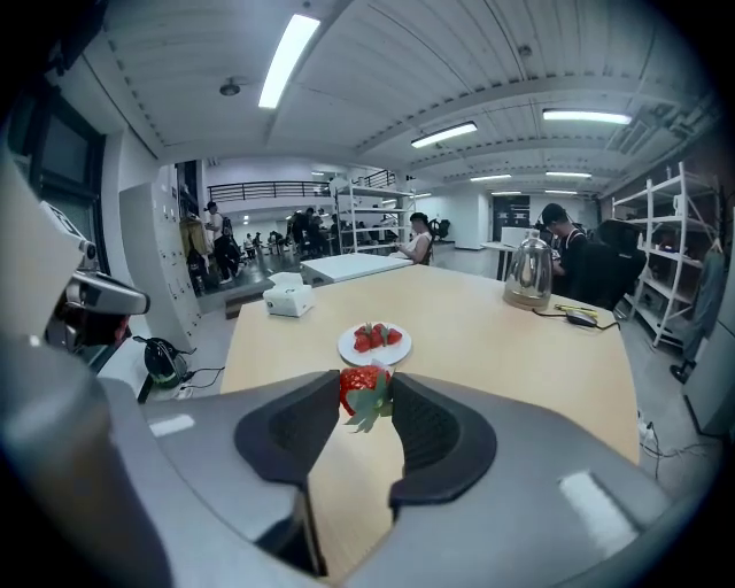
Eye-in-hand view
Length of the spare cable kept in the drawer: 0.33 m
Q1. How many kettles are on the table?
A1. There is one kettle on the table.

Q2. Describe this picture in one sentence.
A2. A gripper holds a red strawberry above a light wooden table with a plate, a tissue box and a kettle on it, while people sit and stand in the large room behind.

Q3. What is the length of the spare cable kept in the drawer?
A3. 0.33 m

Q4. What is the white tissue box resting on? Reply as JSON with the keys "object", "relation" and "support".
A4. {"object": "white tissue box", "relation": "on", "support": "wooden table"}

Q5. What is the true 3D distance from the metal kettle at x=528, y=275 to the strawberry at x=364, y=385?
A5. Approximately 55.8 centimeters.

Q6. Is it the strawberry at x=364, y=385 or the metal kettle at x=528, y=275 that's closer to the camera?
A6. The strawberry is nearer.

